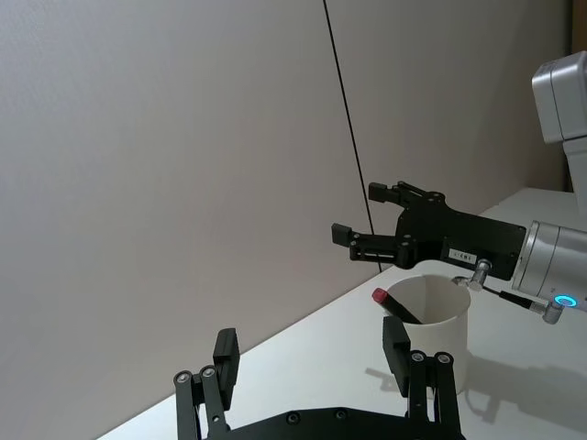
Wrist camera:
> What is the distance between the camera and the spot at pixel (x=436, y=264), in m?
About 0.639m from the camera.
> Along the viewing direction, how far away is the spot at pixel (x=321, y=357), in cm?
About 49.2cm from the camera.
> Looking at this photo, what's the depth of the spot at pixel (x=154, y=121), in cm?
It's 42.9cm away.
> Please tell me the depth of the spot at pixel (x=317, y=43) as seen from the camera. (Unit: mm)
It's roughly 514mm from the lens.
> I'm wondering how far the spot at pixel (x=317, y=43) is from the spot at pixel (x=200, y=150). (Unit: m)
I'd say 0.230m.
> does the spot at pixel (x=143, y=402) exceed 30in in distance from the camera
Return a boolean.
False
